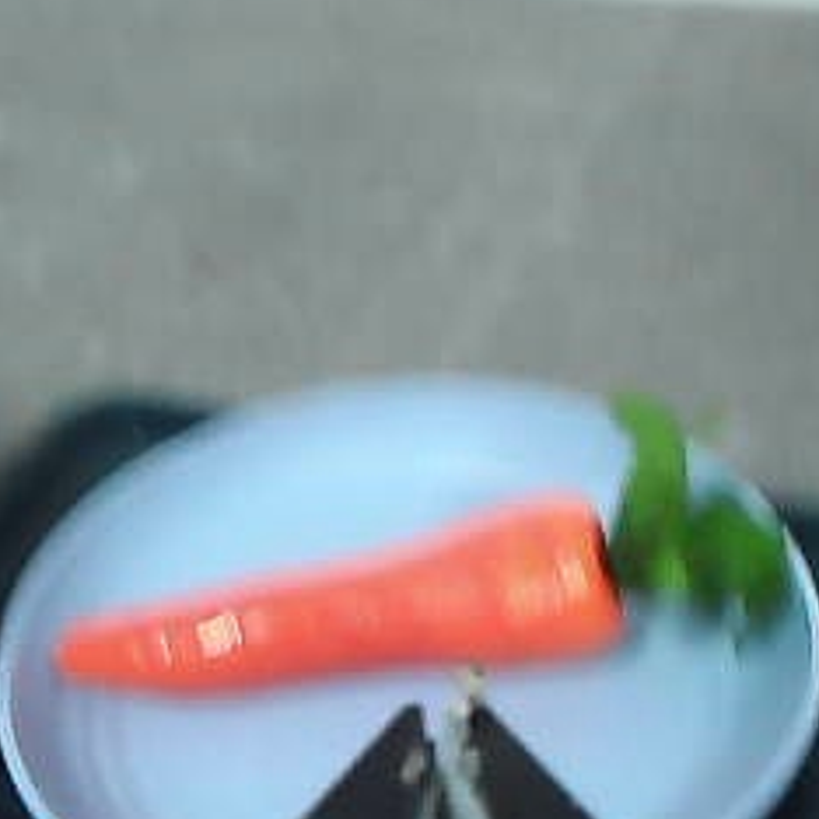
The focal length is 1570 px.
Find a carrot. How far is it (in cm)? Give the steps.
Location: (509, 586)
Edge pixels: (68, 630), (607, 570)
Size in the image = √((607 − 68)² + (630 − 570)²) = 542 px
Actual size ≈ 13.4 cm
Depth = focal length × actual size / size in the image = 1570 × 13.4 / 542 = 38.8 cm
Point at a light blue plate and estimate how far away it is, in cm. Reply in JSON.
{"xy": [680, 729], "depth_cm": 38.1}
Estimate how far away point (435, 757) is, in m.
0.117
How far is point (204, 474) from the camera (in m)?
0.439
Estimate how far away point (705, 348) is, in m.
0.517
